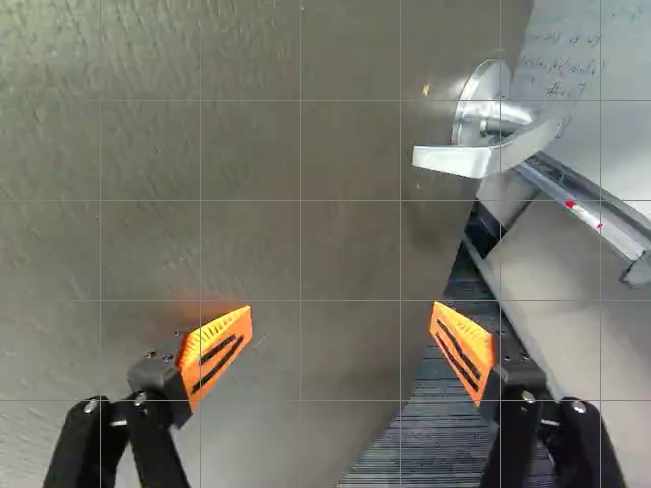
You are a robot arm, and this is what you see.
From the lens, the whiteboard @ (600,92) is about 59.9 cm away.
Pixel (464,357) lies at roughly 13.7 cm from the camera.
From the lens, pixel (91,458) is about 7.9 cm away.
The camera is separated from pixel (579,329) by 81.2 cm.
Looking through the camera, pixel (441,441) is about 82.5 cm away.
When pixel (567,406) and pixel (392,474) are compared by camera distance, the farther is pixel (392,474).
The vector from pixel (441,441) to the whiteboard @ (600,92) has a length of 113.6 cm.
